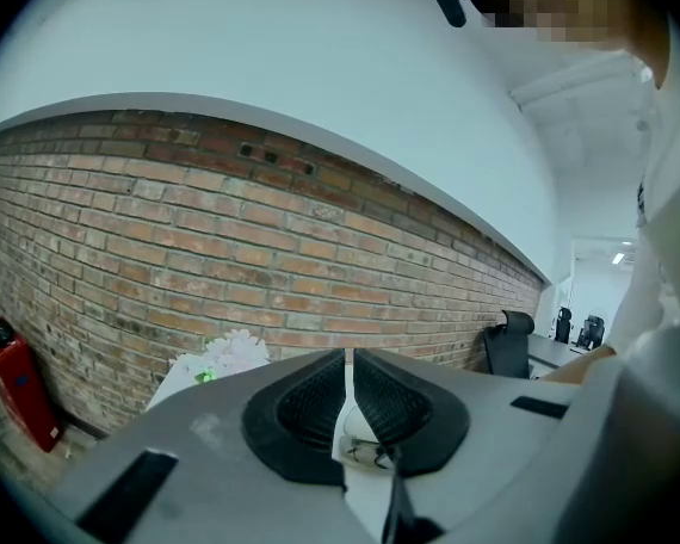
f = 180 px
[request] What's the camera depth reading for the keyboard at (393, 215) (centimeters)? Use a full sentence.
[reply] I can't find the keyboard in this picture.
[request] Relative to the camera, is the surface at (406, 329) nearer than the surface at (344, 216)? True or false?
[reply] false
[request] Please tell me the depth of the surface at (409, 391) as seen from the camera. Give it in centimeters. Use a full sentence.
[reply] Seen from the camera, the surface at (409, 391) lies at a depth of 6.5 cm.
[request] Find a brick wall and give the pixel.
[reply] (199, 255)
